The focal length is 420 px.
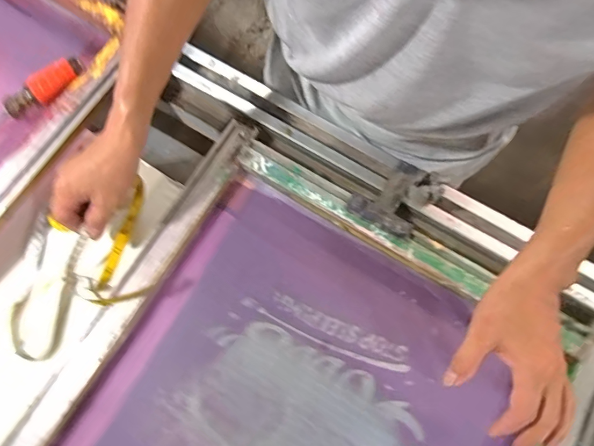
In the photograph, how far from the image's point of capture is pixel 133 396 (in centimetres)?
47.0

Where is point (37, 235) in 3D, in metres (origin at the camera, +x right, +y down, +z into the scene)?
(-0.322, 0.015, 0.495)

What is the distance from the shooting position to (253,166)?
535 millimetres

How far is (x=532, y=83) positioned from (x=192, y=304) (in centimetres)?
40.5

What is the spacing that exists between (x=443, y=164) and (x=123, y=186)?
0.389 metres

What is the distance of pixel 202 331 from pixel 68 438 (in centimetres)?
18.1

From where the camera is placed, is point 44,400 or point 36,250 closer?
point 44,400

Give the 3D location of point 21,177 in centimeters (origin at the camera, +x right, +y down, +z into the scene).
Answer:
(-31.9, -5.2, 45.8)

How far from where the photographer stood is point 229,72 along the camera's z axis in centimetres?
57.2

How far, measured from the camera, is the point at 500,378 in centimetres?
51.9

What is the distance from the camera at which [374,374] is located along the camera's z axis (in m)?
0.506

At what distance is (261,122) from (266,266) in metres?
0.191

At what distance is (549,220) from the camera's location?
40.9 cm

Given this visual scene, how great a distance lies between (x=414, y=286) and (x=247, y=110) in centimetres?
31.4

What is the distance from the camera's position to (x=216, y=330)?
1.648ft

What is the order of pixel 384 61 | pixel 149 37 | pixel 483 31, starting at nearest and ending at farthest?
pixel 483 31
pixel 384 61
pixel 149 37

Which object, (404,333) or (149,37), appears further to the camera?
(404,333)

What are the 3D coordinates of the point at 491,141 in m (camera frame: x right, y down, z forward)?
(0.225, -0.096, 0.514)

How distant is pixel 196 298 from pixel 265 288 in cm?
8.4

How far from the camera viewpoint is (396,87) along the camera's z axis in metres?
0.369

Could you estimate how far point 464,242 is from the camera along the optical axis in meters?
0.558

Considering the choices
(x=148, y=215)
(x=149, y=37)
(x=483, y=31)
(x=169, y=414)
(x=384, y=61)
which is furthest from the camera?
(x=148, y=215)

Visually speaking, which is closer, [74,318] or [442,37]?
[442,37]
